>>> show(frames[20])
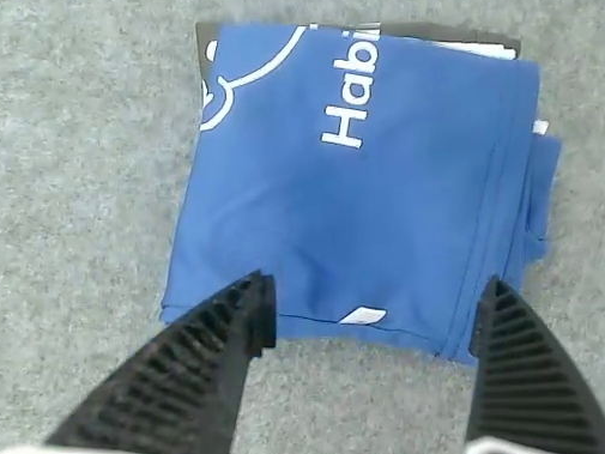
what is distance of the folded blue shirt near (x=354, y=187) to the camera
about 25.0 cm
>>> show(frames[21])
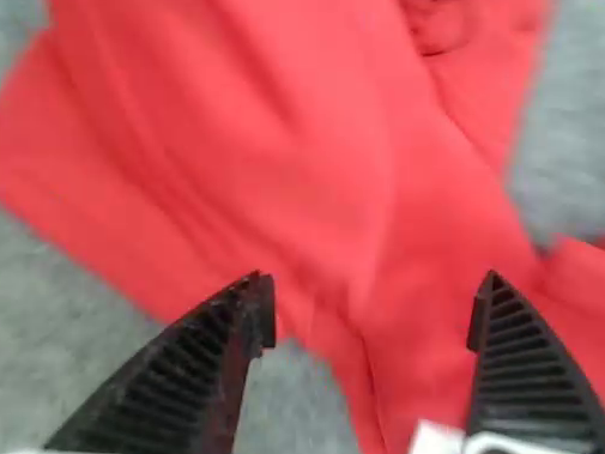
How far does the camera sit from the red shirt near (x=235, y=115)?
about 15.2 cm
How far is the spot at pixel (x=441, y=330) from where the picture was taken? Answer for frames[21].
about 17.8 cm
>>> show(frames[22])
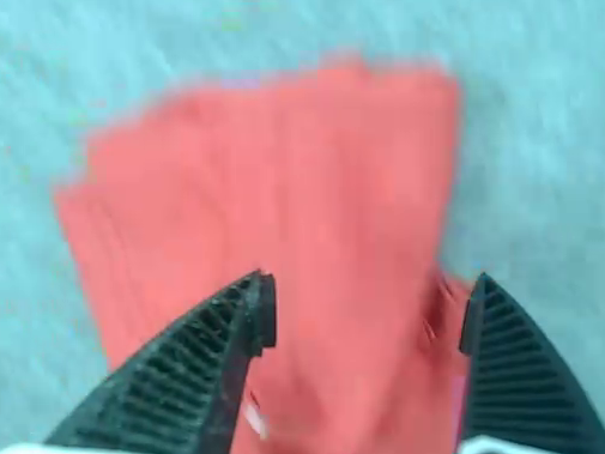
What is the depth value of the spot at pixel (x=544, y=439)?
about 8.3 cm
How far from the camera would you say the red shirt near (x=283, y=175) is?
about 19.9 cm
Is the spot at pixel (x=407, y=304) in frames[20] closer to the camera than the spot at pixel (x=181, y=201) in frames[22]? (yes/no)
no
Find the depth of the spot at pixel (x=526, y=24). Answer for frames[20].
about 32.2 cm
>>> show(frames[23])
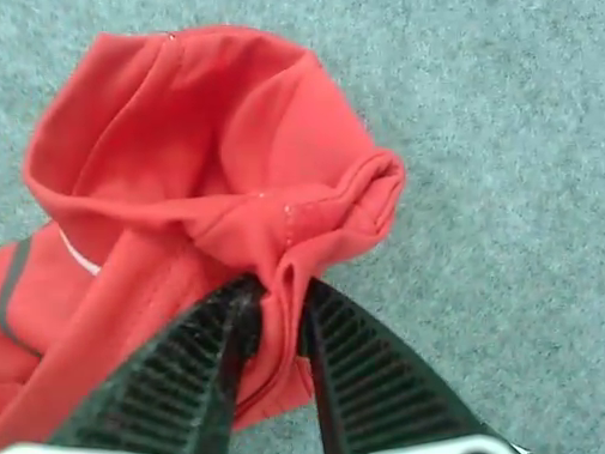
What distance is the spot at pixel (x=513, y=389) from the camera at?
about 26.0 cm
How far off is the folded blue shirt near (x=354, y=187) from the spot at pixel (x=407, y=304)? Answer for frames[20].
about 6.0 cm
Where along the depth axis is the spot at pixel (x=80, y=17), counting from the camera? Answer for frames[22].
about 19.3 cm
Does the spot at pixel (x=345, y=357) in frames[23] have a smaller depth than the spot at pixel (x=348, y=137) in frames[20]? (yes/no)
yes
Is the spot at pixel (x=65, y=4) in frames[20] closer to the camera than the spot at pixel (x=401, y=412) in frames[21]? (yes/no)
no
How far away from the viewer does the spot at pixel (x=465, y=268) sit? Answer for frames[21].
about 17.3 cm
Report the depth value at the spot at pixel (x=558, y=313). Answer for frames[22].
about 21.1 cm
